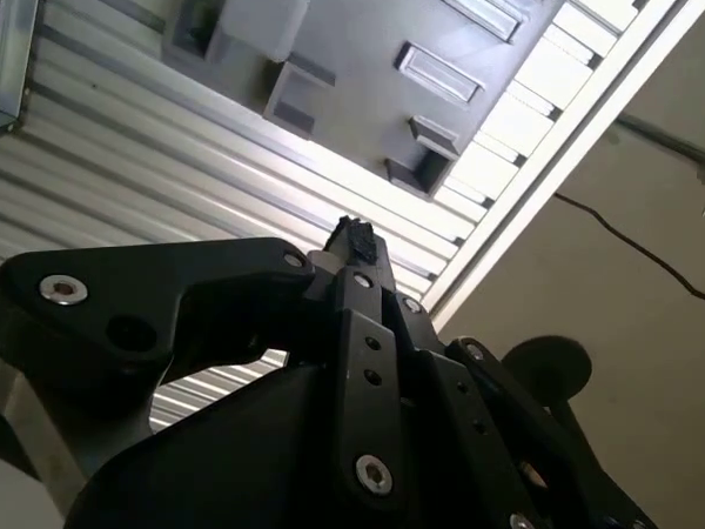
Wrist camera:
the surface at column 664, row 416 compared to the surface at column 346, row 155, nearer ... The surface at column 346, row 155.
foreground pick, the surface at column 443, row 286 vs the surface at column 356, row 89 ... The surface at column 356, row 89.
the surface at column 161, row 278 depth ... 8.1 cm.
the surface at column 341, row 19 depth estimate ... 29.3 cm.
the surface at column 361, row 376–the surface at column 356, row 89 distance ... 27.4 cm.
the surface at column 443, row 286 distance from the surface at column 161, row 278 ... 35.0 cm.
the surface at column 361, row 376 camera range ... 8.0 cm.
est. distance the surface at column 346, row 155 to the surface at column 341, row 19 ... 9.1 cm.
